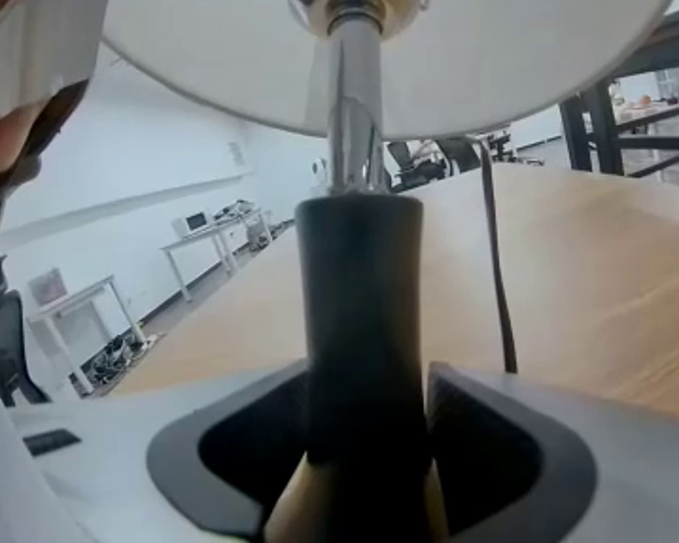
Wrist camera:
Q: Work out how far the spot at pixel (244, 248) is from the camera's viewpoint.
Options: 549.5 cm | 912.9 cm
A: 549.5 cm
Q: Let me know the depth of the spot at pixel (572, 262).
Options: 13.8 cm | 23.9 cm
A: 23.9 cm
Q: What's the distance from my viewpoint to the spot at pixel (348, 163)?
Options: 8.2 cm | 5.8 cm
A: 8.2 cm
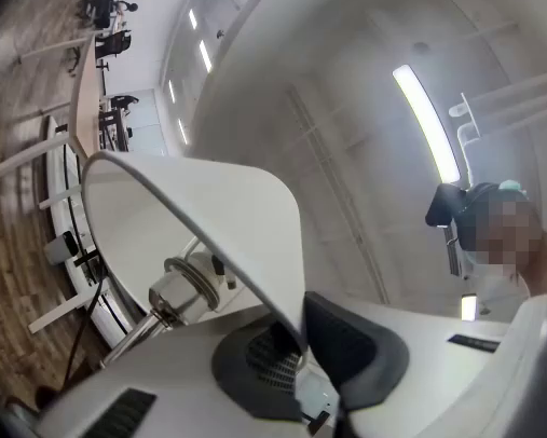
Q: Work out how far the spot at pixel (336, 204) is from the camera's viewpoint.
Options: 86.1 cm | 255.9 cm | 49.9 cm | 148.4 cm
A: 255.9 cm
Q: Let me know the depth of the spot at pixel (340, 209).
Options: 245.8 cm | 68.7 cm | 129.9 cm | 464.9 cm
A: 245.8 cm
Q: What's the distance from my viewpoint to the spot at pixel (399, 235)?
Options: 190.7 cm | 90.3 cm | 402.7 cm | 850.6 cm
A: 190.7 cm
